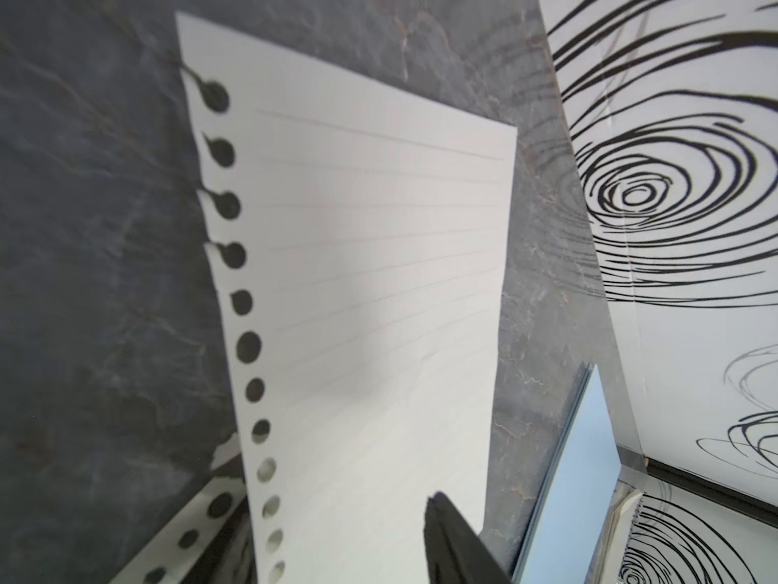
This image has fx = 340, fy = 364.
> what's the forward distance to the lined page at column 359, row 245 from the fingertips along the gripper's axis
The lined page at column 359, row 245: 39 millimetres.
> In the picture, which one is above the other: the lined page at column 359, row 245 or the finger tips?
In the picture, the lined page at column 359, row 245 is above the finger tips.
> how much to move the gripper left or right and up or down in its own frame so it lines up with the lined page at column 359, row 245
Shift 3 millimetres right and 57 millimetres up.
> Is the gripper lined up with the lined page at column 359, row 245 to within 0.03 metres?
No.
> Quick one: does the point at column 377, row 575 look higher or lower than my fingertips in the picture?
The point at column 377, row 575 is lower in the picture.
